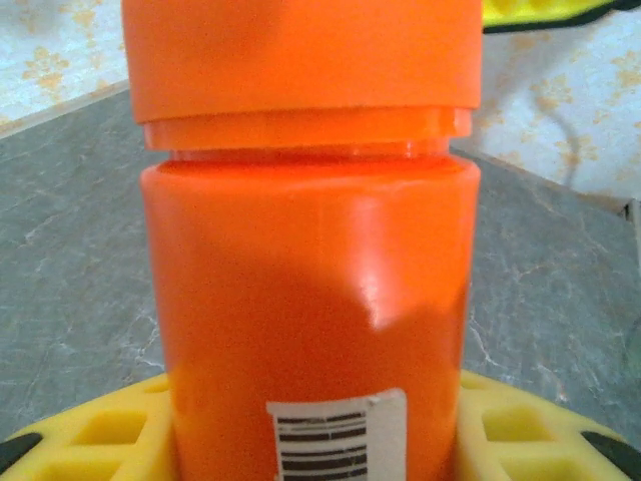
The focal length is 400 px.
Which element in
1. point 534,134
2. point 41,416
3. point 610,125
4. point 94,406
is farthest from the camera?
point 534,134

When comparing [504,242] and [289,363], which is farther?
[504,242]

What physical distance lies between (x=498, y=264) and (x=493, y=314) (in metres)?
0.07

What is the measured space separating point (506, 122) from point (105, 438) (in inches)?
26.33

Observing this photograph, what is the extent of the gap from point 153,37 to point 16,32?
55.9 cm

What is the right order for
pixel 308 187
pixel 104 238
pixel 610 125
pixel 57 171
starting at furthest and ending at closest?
pixel 610 125 > pixel 57 171 > pixel 104 238 > pixel 308 187

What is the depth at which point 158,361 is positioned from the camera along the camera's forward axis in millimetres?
298

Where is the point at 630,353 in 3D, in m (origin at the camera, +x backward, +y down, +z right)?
(-0.376, 0.108, 0.303)

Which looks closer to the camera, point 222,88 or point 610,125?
point 222,88

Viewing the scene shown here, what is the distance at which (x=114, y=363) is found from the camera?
291mm

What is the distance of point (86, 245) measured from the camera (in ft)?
1.18

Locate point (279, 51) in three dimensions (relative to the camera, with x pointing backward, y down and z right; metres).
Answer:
(-0.043, -0.021, -0.004)

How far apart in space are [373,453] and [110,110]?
0.58m

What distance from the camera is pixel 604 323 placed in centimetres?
39.8

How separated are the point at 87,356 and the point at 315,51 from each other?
1.045 ft

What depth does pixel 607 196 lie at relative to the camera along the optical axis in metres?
0.59

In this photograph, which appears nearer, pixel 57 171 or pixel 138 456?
pixel 138 456

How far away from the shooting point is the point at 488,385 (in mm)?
75

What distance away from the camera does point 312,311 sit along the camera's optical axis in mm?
48

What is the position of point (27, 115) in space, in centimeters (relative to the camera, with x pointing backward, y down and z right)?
(-49.3, -15.9, -36.4)

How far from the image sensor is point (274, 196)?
4.5 centimetres

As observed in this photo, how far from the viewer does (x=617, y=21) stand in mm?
477

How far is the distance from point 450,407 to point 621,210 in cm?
69.3
